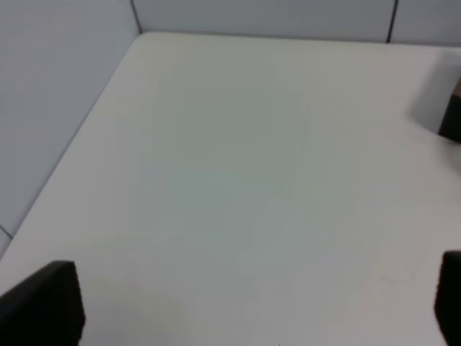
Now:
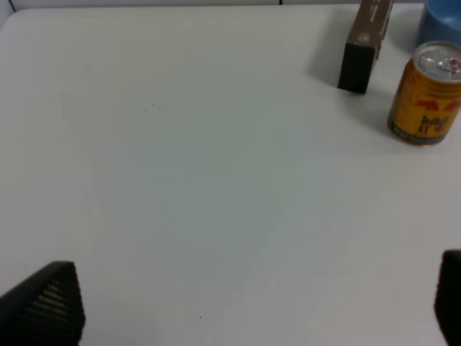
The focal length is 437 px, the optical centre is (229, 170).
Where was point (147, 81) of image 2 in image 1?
[250, 109]
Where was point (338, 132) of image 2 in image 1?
[432, 181]
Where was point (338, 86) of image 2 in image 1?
[439, 133]
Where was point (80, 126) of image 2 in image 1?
[188, 146]
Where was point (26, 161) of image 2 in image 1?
[141, 172]
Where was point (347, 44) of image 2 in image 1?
[453, 95]
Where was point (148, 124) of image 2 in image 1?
[248, 150]
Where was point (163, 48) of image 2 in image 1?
[268, 79]
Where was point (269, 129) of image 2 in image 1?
[362, 169]
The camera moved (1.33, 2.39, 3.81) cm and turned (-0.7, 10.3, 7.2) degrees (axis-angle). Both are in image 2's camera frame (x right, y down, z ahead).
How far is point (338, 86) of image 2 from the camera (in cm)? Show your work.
In image 1: (439, 133)
Lens distortion: small
Without the rotation = (439, 133) rotated by (0.7, -10.3, -7.2) degrees = (343, 111)
Shift in y = 111 - 86 = 25 px
Pixels from centre = 111 - 170 = -59 px
Depth = (focal length * move down - pixels from centre * move ahead) / shift = (437 * 2.39 - (-59) * 3.81) / 25 = (1044.43 - (-224.79)) / 25 = 1269.22 / 25 = 50.8 cm
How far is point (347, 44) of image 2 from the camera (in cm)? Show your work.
In image 1: (453, 95)
Lens distortion: small
Without the rotation = (453, 95) rotated by (0.7, -10.3, -7.2) degrees = (351, 74)
Shift in y = 74 - 44 = 30 px
Pixels from centre = 74 - 170 = -96 px
Depth = (focal length * move down - pixels from centre * move ahead) / shift = (437 * 2.39 - (-96) * 3.81) / 30 = (1044.43 - (-365.76)) / 30 = 1410.19 / 30 = 47.0 cm
